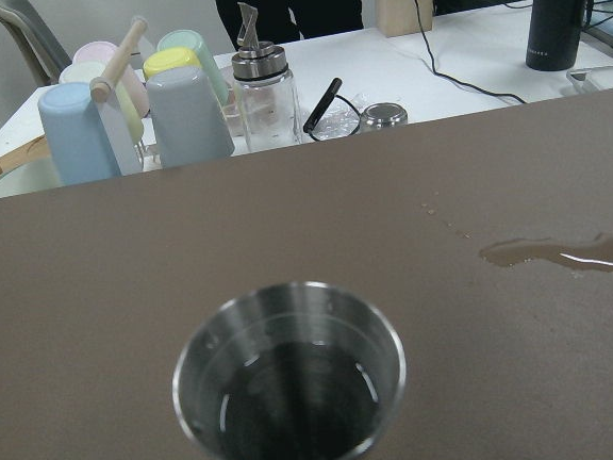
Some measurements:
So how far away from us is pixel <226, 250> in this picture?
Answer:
327 millimetres
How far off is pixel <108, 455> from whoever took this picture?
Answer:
218 millimetres
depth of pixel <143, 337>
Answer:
273 millimetres
